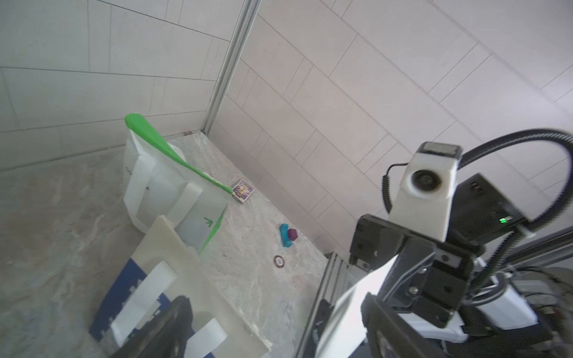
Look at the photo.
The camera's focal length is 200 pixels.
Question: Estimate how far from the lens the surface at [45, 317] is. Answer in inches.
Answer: 12.5in

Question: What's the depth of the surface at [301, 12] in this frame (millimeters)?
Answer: 564mm

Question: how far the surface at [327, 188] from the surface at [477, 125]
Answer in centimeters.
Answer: 41.4cm

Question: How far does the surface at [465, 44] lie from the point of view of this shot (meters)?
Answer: 0.450m

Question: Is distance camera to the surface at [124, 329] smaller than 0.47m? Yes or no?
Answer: yes

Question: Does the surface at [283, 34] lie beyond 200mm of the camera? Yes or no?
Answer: yes

